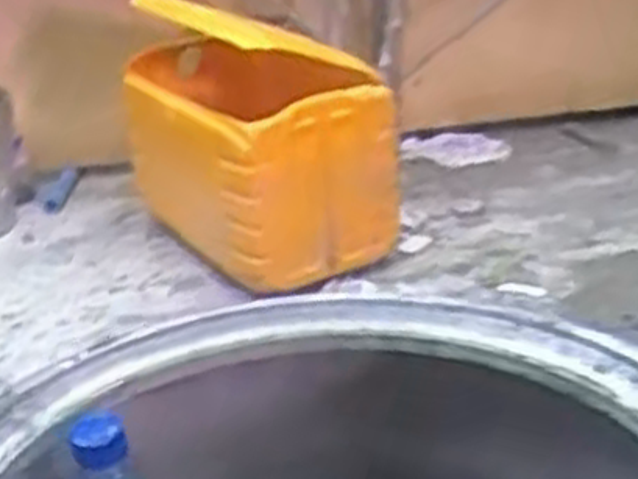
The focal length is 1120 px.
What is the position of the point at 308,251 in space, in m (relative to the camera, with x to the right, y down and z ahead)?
(-0.015, 0.017, 1.477)

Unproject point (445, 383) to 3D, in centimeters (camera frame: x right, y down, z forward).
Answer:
(10.1, 11.5, 90.9)

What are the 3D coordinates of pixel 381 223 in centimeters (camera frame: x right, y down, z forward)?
(8.0, -2.0, 146.8)

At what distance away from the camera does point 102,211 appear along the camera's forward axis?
5.639 feet

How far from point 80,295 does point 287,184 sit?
0.31m

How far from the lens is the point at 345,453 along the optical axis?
0.98 m

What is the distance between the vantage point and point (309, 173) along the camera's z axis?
142.2 cm

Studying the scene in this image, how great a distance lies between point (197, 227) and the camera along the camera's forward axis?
4.914 ft

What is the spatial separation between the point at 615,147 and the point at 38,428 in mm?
1281

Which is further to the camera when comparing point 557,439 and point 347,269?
point 347,269

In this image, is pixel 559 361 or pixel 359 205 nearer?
pixel 559 361

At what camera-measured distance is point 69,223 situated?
168.3 cm

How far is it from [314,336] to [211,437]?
0.16 m

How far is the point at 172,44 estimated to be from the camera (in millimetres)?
1605

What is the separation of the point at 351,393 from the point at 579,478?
19.4 cm

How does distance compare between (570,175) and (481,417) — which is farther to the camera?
(570,175)

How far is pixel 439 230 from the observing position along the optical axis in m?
1.59

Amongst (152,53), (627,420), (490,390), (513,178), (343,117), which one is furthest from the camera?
(513,178)

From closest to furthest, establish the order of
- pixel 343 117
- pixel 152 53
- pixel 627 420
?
pixel 627 420 → pixel 343 117 → pixel 152 53

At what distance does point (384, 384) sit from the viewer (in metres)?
0.93

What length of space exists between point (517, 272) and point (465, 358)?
588 mm

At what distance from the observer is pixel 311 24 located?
1.75 metres

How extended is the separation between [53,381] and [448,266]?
772 mm
